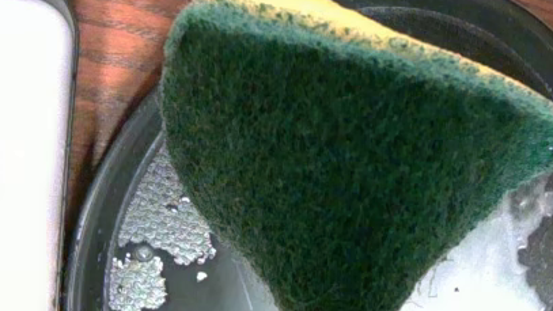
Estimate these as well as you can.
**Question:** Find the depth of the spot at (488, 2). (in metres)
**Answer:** 0.243 metres

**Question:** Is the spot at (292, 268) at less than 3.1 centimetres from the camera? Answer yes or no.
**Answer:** no

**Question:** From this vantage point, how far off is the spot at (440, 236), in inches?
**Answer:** 2.6 inches

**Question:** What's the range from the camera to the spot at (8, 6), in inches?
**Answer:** 8.0 inches

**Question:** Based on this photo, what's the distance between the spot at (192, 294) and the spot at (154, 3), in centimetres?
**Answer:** 14.9 centimetres

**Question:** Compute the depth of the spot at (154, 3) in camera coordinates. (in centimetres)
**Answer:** 21.9 centimetres

